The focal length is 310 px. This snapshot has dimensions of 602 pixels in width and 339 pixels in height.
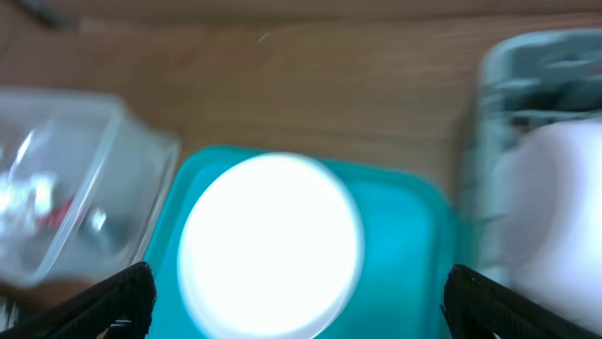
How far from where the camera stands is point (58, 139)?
47.6 centimetres

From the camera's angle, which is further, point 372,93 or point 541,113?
point 372,93

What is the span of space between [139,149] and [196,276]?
0.533ft

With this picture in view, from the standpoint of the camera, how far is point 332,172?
1.051 ft

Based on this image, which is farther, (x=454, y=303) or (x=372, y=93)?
(x=372, y=93)

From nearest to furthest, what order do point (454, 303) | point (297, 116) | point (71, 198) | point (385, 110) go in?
point (454, 303) → point (385, 110) → point (297, 116) → point (71, 198)

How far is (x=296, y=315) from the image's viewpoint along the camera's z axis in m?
0.28

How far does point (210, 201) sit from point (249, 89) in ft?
0.53

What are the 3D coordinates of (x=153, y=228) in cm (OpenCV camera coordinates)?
(-17.4, 7.2, 36.6)

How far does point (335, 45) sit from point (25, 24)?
75.1 centimetres

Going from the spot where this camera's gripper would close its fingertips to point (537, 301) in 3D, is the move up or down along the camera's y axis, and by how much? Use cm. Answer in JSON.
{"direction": "down", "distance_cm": 3.7}

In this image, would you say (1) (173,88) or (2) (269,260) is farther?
(1) (173,88)

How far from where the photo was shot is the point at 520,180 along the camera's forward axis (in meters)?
0.17

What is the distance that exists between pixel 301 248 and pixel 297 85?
20.3 centimetres

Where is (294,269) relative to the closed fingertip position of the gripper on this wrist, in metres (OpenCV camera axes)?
(-0.003, 0.064, 0.202)

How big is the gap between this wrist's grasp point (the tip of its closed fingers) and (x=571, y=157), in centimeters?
14.5

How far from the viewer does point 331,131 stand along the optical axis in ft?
1.14

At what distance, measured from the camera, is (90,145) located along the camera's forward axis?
0.45m

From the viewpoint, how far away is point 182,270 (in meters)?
0.31

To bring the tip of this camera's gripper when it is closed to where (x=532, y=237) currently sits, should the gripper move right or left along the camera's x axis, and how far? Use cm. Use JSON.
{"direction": "right", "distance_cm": 12.0}

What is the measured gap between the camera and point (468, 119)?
1.007ft

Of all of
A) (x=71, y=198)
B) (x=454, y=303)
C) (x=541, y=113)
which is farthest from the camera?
(x=71, y=198)

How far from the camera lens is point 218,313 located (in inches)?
11.61

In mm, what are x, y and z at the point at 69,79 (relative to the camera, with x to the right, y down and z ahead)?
(-416, -161, 549)

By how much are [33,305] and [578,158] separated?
0.55 m

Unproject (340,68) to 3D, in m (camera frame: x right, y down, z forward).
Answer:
(0.053, -0.124, 0.378)

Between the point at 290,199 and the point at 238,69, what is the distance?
215 millimetres
